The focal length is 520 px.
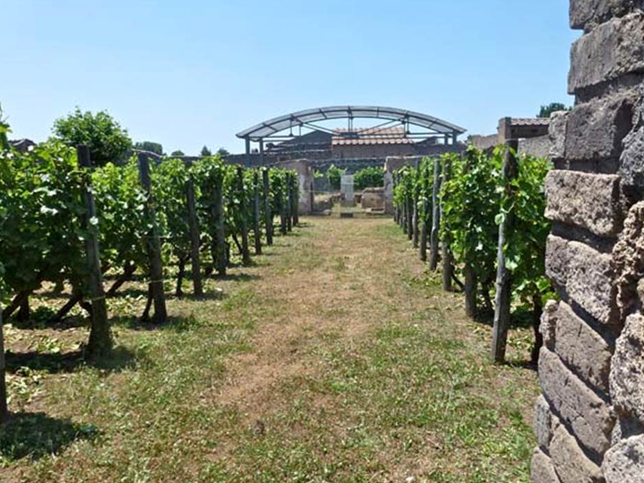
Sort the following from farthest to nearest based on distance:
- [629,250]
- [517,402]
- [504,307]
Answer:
[504,307]
[517,402]
[629,250]

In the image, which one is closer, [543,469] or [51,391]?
[543,469]

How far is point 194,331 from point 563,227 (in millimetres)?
5220

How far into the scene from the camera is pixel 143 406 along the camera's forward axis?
4355 mm

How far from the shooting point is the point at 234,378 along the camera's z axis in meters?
4.99

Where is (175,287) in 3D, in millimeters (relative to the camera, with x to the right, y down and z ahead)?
(-2558, 808, 9143)

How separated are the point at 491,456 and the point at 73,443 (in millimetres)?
2969

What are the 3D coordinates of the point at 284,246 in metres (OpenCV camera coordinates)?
(-1.06, 0.15, 14.69)

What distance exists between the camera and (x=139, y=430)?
3.96 metres

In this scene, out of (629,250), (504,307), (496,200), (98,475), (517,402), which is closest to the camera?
(629,250)

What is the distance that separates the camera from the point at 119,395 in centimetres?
459

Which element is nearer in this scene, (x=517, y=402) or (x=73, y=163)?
(x=517, y=402)

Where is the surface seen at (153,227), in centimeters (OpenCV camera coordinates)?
(-223, -18, 690)

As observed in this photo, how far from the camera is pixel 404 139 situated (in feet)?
119

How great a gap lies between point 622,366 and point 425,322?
527 cm

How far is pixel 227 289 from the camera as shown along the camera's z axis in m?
9.06

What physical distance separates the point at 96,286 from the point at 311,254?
788 cm

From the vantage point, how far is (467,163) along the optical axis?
7.56m

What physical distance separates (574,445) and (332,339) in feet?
14.0

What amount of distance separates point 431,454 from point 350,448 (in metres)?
0.57

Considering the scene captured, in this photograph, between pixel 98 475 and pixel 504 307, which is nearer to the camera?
pixel 98 475

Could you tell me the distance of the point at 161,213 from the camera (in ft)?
24.9

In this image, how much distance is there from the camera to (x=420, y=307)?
7628mm
